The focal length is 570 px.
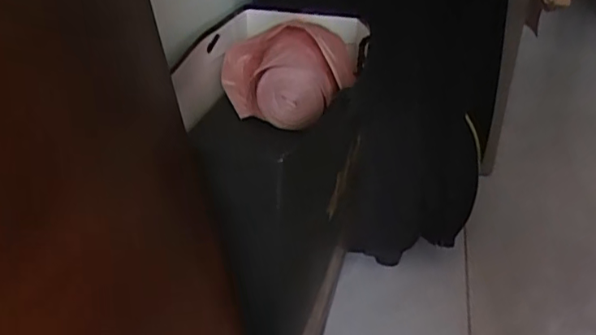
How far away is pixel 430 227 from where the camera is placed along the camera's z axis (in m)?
0.76

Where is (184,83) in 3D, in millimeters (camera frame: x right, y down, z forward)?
(-108, -80, 547)

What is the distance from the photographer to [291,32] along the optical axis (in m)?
0.55

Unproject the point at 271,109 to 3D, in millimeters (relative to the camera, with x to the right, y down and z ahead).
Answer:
(-23, -52, 511)

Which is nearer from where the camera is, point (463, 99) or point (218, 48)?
point (218, 48)

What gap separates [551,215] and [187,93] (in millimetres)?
1392

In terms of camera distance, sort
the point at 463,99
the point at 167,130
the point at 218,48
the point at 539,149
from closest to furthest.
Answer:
the point at 167,130 < the point at 218,48 < the point at 463,99 < the point at 539,149

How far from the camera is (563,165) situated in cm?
168.1

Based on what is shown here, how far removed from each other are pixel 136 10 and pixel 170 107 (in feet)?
0.32

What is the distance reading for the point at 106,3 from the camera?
0.23m

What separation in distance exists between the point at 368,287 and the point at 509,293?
0.606 feet

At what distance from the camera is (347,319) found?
0.71 metres

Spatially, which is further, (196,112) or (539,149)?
(539,149)

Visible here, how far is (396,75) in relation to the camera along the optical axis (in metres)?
0.53

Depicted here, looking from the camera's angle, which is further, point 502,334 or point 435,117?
point 502,334

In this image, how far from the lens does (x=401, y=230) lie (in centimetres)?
74.5

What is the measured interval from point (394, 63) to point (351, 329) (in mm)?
341

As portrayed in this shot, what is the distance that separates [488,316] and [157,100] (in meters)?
0.55

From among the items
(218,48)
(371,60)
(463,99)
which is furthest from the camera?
(463,99)

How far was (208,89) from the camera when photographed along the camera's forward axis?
0.62m

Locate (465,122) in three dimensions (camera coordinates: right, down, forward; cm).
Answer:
(19.9, -5.3, 68.0)

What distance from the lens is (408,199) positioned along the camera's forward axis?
2.321 ft

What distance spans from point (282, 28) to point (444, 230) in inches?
14.80
